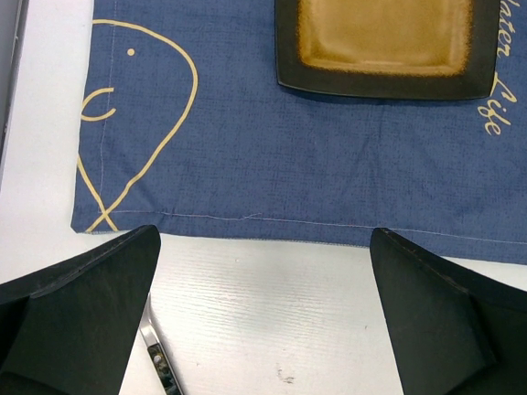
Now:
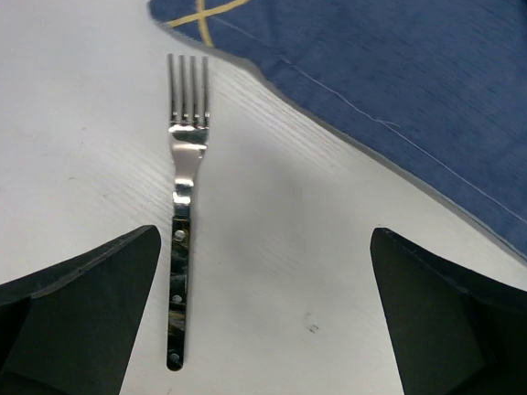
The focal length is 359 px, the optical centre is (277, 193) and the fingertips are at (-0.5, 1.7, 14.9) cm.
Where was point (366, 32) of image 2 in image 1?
[209, 167]
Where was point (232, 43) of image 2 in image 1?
[129, 221]
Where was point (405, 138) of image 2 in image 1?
[269, 219]
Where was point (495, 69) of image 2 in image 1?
[305, 143]
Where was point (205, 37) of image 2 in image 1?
[112, 226]
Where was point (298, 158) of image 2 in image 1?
[211, 266]
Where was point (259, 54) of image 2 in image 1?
[148, 219]
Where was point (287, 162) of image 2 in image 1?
[205, 272]
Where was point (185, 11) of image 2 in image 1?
[94, 217]
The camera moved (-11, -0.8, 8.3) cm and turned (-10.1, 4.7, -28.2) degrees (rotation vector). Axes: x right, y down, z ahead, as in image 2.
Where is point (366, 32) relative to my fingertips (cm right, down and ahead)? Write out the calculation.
In image 1: (209, 167)
Lens distortion: small
With the camera's turn undone = (209, 167) rotated by (10.1, -4.7, 28.2) degrees = (213, 65)
Shift in x = 213 - 366 = -153 px
Pixels from centre = 213 - 277 = -64 px
Depth = (focal length * move right - pixels from centre * move ahead) / shift = (359 * (-11) - (-64) * 8.3) / (-153) = (-3949 - (-531.2)) / (-153) = -3417.8 / (-153) = 22.3 cm
Right of the camera ~ 5.6 cm
Down from the camera ~ -10.2 cm
Offset = (right, down, depth) - fingertips = (5.6, -10.2, 22.3) - (-0.5, 1.7, 14.9) = (6.1, -11.9, 7.4) cm
Between the fingers? no
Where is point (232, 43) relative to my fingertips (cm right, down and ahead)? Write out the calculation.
In image 1: (129, 221)
Lens distortion: small
With the camera's turn undone = (129, 221) rotated by (10.1, -4.7, 28.2) degrees = (111, 75)
Shift in x = 111 - 232 = -121 px
Pixels from centre = 111 - 277 = -166 px
Depth = (focal length * move right - pixels from centre * move ahead) / shift = (359 * (-11) - (-166) * 8.3) / (-121) = (-3949 - (-1377.8)) / (-121) = -2571.2 / (-121) = 21.2 cm
Right of the camera = (x - centre x) * depth / focal length = (232 - 277) * 21.2 / 359 = -2.7 cm
Down from the camera = (y - centre y) * depth / focal length = (43 - 193) * 21.2 / 359 = -8.9 cm
Offset = (right, down, depth) - fingertips = (-2.7, -8.9, 21.2) - (-0.5, 1.7, 14.9) = (-2.2, -10.6, 6.3) cm
Between the fingers? no
